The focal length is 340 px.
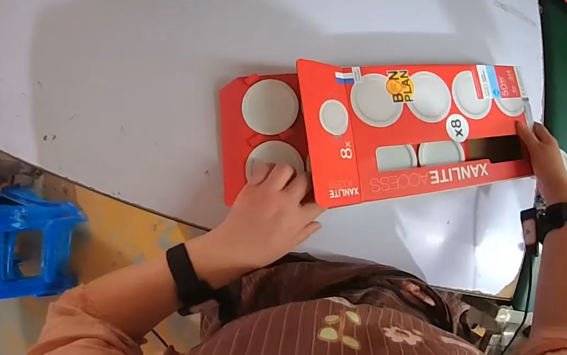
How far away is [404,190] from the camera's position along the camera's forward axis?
42.0 centimetres

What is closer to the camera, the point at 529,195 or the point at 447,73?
the point at 447,73

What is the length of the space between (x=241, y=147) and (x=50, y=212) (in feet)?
3.195

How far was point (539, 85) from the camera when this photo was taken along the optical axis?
1.665 ft

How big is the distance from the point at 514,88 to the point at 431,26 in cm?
18.2

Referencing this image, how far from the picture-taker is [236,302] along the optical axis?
16.43 inches

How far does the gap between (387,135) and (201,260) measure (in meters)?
0.277

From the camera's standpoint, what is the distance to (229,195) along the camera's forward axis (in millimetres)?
442

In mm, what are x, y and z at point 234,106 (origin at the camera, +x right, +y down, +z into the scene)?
(-65, -95, 439)

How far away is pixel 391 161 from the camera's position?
42.5 cm

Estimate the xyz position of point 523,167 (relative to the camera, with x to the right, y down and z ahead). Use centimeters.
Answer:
(37.2, -1.3, 42.4)

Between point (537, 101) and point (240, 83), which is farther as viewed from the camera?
point (537, 101)

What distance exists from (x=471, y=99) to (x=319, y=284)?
0.342 metres

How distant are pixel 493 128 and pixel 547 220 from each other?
0.533 feet

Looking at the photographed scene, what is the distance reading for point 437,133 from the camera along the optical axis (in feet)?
1.416

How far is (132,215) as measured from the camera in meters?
1.201

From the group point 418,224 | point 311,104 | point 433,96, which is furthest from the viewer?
point 418,224

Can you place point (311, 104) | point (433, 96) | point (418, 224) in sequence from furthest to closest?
point (418, 224)
point (433, 96)
point (311, 104)

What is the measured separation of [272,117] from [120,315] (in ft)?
0.969

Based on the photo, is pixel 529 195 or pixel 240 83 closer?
pixel 240 83

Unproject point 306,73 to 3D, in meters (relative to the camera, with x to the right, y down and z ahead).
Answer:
(0.027, -0.123, 0.387)

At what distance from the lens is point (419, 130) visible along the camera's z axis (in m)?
0.430

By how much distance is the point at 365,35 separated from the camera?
498mm
